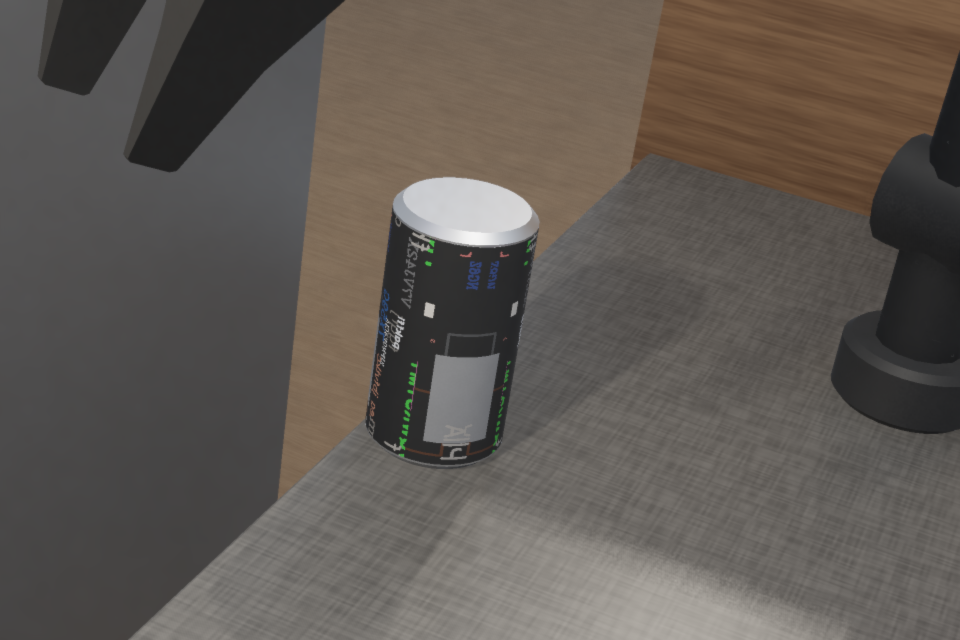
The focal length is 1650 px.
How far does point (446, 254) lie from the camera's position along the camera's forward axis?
712mm

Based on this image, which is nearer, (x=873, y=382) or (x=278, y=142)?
(x=873, y=382)

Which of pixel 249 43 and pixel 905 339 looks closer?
pixel 249 43

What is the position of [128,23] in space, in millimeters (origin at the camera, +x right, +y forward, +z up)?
(-91, 429, 77)

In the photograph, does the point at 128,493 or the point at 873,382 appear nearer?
the point at 873,382

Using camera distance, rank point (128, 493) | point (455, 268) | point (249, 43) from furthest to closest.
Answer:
point (128, 493)
point (455, 268)
point (249, 43)

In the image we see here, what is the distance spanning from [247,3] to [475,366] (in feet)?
1.25

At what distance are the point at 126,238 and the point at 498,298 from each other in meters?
0.43

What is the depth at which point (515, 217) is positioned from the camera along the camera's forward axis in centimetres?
73.1

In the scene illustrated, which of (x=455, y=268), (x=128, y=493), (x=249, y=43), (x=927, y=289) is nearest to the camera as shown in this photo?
(x=249, y=43)

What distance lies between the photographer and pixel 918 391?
84.6 centimetres

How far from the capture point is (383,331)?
0.75m

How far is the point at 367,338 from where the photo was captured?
8.634ft

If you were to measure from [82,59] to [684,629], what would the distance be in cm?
37.6

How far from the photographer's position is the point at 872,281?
1.02m

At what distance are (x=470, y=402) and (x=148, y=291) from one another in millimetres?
442

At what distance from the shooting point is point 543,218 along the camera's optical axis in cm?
314.4

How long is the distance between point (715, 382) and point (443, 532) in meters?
0.22

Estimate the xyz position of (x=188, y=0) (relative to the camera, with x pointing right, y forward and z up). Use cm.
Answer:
(-6.6, 37.3, 7.2)

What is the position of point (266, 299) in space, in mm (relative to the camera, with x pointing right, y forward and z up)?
(-169, 1306, 16)

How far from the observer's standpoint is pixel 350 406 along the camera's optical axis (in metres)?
2.44

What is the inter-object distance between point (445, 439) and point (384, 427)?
0.03 meters

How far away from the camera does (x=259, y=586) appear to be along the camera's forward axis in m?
0.67
